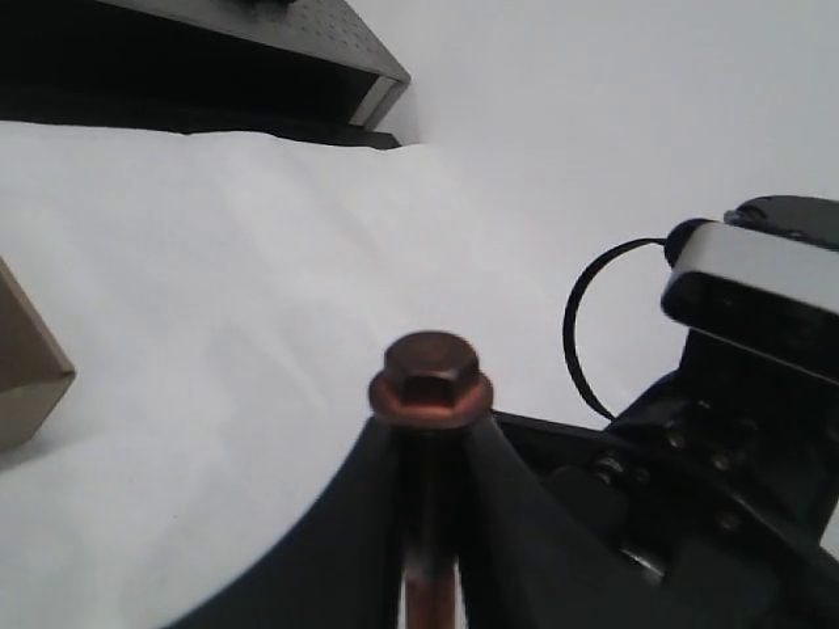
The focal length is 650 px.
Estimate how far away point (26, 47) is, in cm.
42.5
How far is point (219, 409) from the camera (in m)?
0.348
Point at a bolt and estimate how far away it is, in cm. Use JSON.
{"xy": [433, 385], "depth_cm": 9.5}
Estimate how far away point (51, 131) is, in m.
0.404
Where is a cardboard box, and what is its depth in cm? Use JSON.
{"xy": [36, 372], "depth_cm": 25.1}
